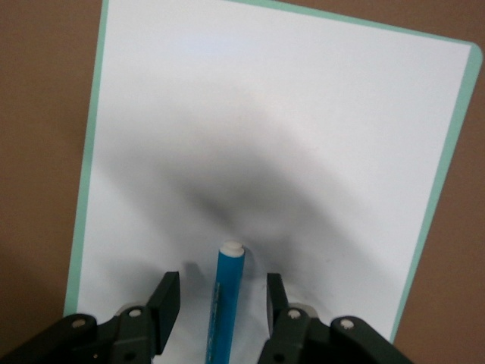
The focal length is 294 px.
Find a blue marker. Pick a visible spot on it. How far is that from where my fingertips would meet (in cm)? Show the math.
Where the fingertips would meet: pixel (225, 290), depth ≈ 16.4 cm
Blue marker: pixel (226, 303), depth ≈ 17.9 cm
Forward = object depth - fingertip depth = 17.9 - 16.4 = 1.5 cm
Right of the fingertips ≈ 0.0 cm
Down from the fingertips ≈ 1.4 cm
Distance = sqrt(forward^2 + right^2 + down^2) = sqrt(1.5^2 + 0.0^2 + 1.4^2) = 2.1 cm
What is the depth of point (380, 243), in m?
0.184
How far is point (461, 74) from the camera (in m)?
0.169
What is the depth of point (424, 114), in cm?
17.3
